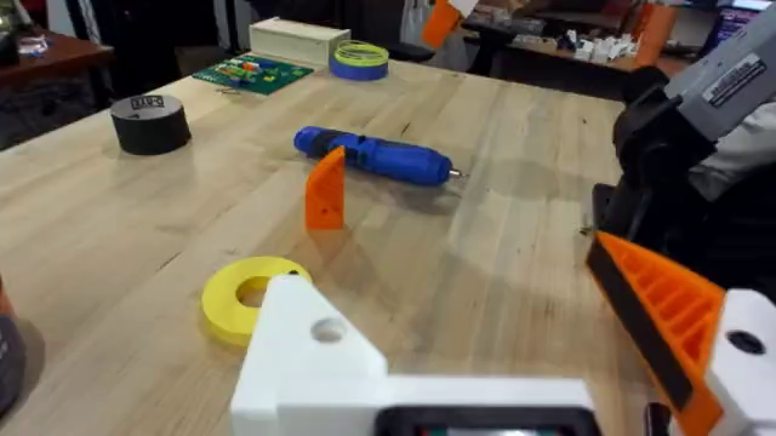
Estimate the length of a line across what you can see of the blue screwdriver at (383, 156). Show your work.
Actual size ≈ 21.8 cm
Edge pixels: (296, 134), (461, 176)
Size in the image = sqrt((461 - 296)^2 + (176 - 134)^2) = 170 px
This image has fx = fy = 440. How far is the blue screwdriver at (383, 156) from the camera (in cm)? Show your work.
Depth = focal length * actual size / size in the image = 440 * 21.8 / 170 = 56.4 cm
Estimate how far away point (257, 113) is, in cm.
69.6
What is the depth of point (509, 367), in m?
0.344
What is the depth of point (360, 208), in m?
0.502
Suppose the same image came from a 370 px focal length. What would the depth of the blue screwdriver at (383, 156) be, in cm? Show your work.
Depth = focal length * actual size / size in the image = 370 * 21.8 / 170 = 47.4 cm
